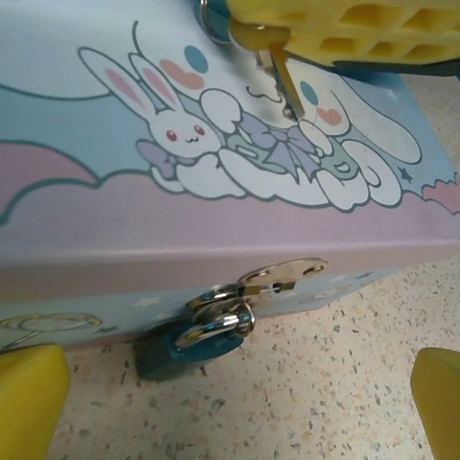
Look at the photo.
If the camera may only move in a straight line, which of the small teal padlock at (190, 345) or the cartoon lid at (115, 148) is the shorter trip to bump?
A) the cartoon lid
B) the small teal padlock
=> A
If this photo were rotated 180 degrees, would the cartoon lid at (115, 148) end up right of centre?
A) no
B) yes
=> B
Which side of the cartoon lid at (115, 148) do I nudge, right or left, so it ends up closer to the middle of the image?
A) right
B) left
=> B
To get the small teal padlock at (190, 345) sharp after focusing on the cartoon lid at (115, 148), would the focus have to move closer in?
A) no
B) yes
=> A
